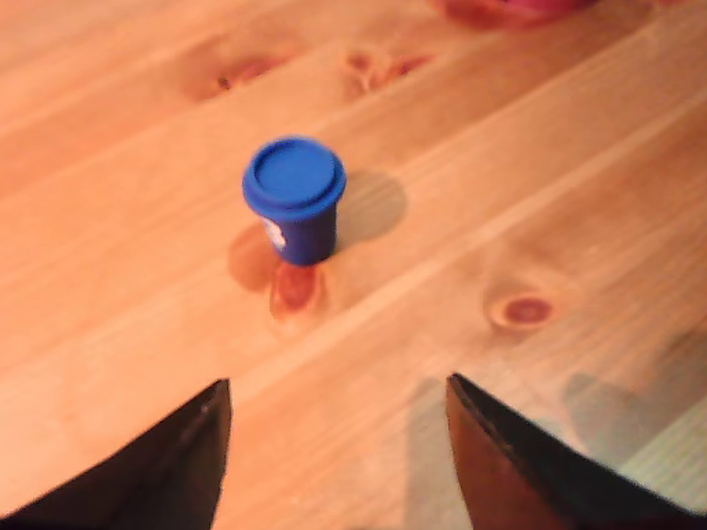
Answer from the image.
Let me know the depth of the capsule. Use a full sentence. -> The camera's distance to the capsule comes out to 0.213 metres.
0.08 metres wide hole, the capsule pass or not
(Y/N) -> Y.
